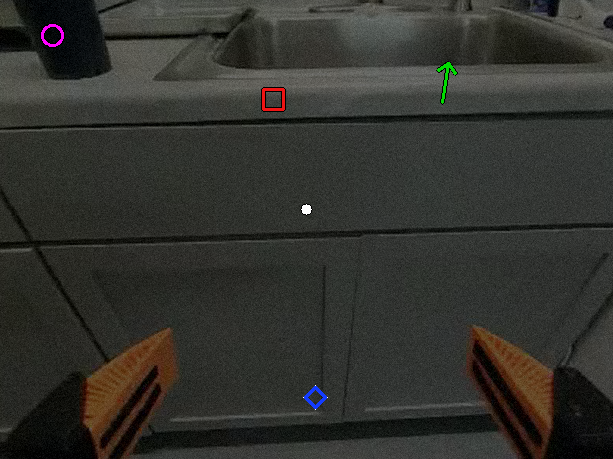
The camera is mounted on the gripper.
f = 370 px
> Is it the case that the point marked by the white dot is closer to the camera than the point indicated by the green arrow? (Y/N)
Y
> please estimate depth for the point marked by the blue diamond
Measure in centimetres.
76.1 centimeters
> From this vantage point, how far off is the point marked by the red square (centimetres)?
42.0 centimeters
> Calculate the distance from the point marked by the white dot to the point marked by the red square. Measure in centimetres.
15.1 centimeters
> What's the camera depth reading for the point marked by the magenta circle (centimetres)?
41.8 centimeters
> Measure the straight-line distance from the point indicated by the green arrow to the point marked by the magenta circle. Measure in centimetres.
73.0 centimeters
